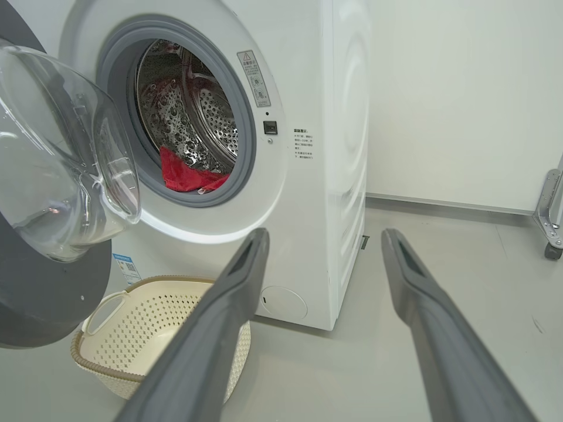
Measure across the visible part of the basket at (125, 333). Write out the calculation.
Real size ≈ 22.9 cm
Edge pixels: (96, 374), (167, 276)
Size in pixels = √((167 − 96)² + (374 − 276)²) = 121 px
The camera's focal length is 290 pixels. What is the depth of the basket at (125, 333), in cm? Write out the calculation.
Depth = focal length × real size ÷ size in pixels = 290 × 22.9 ÷ 121 = 54.9 cm
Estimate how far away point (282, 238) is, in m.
0.541
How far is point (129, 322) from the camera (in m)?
0.600
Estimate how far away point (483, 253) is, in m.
0.909
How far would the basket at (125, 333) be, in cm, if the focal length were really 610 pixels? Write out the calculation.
Depth = focal length × real size ÷ size in pixels = 610 × 22.9 ÷ 121 = 115.4 cm
